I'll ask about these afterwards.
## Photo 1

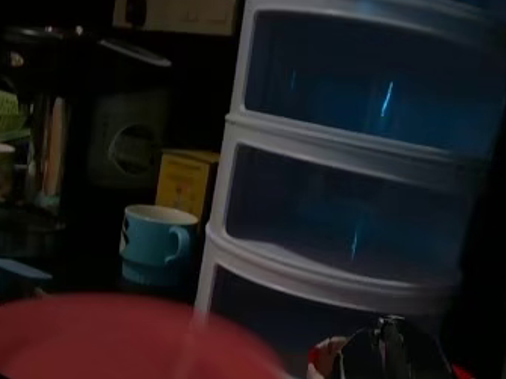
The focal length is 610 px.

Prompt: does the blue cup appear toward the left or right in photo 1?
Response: left

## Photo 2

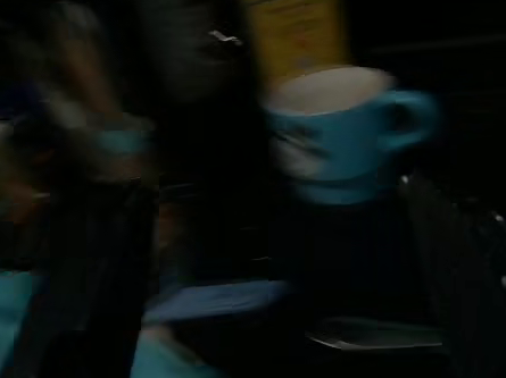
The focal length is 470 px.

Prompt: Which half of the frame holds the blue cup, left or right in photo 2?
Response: right

